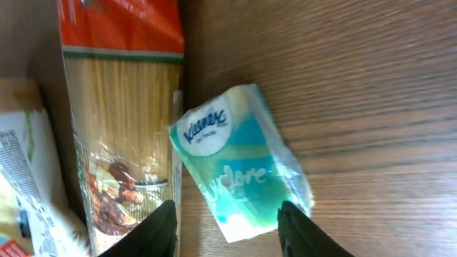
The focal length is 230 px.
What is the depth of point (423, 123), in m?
0.106
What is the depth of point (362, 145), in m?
0.119
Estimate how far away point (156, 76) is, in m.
0.132
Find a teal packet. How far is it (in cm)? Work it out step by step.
Pixel: (243, 166)
Endpoints: (208, 102), (276, 228)
Size in the image = sqrt((276 - 208)^2 + (228 - 102)^2) = 143 px
Real size ≈ 7.3 cm
Depth = focal length * real size / size in the image = 230 * 7.3 / 143 = 11.7 cm
